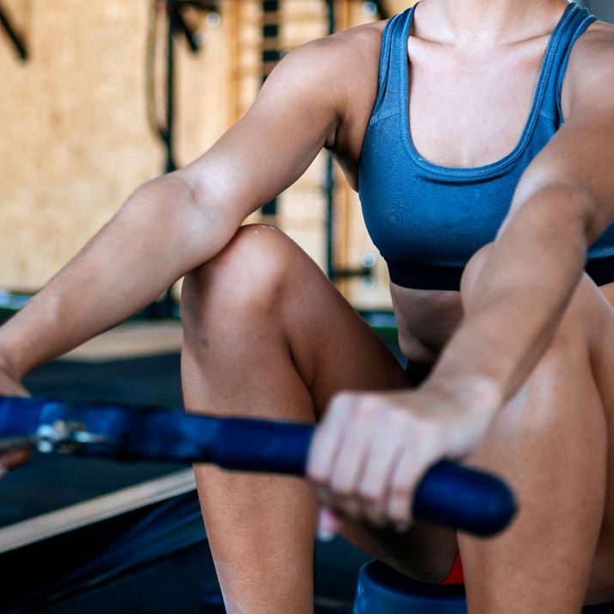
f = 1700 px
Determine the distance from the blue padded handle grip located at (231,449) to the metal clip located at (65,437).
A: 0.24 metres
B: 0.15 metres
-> B
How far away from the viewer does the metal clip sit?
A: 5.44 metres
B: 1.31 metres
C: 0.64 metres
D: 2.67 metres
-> B
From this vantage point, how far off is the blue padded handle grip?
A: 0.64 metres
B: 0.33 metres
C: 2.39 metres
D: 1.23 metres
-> D
